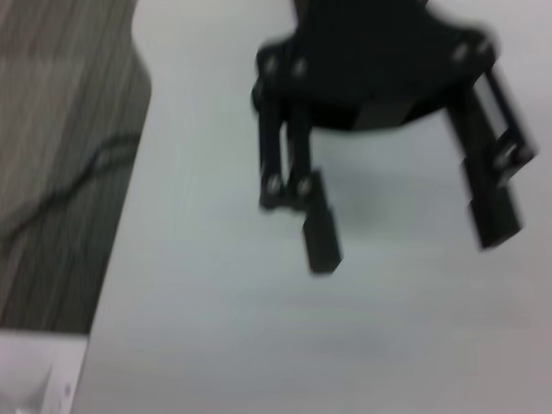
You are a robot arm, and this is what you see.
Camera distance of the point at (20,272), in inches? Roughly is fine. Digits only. 47
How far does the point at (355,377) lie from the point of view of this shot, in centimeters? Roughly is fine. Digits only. 27
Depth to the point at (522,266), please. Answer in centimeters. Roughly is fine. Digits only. 29
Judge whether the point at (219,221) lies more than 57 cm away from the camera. no
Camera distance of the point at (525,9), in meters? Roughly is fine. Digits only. 0.37
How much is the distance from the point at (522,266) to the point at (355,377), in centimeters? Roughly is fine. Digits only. 10
